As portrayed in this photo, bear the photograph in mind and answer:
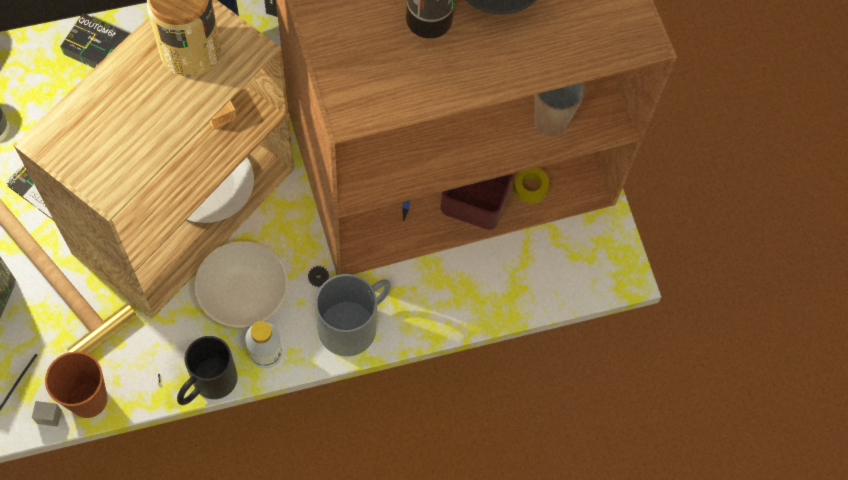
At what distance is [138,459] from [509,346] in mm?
833

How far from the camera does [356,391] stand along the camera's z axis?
9.473ft

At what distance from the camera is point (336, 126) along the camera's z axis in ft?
5.41

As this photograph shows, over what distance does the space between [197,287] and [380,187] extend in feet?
1.13

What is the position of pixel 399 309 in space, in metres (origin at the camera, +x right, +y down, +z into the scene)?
(-0.038, 0.107, 2.049)

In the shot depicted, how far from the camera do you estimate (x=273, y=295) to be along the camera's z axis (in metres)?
2.04

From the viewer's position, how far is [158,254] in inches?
81.22

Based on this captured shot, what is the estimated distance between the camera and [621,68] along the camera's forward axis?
1.70 m

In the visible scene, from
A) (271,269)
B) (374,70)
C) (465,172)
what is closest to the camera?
(374,70)

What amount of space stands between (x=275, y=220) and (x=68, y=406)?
440mm

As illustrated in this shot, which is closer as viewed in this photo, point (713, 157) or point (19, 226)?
point (19, 226)

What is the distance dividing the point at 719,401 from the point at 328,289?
1.26m

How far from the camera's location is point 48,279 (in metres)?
2.02

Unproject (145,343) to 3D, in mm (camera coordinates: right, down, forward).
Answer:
(-420, 156, 2012)

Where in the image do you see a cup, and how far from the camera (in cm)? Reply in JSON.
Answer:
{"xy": [77, 384], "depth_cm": 197.3}

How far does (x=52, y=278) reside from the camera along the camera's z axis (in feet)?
6.63

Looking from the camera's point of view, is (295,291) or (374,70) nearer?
(374,70)

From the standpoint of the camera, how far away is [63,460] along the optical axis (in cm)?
280.4

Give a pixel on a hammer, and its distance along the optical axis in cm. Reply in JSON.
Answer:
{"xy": [67, 289], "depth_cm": 201.4}
